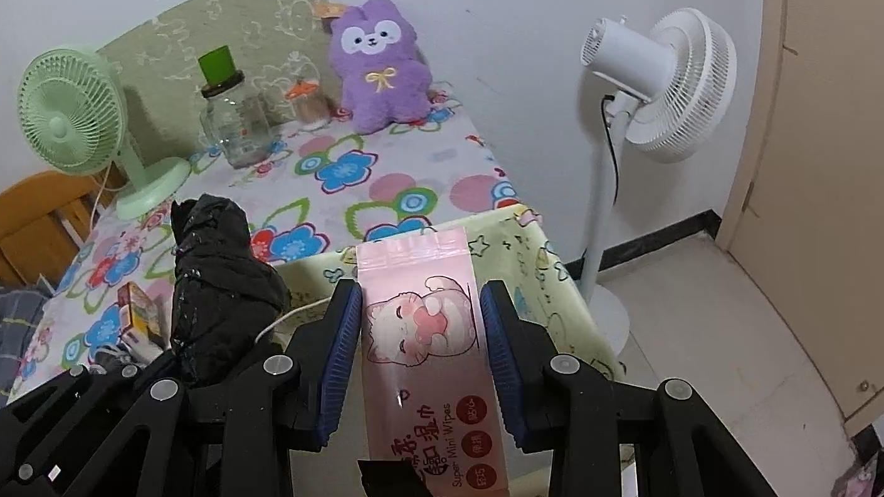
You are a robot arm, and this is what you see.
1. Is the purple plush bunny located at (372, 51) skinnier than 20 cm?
yes
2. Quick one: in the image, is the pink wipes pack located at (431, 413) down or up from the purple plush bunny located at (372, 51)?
down
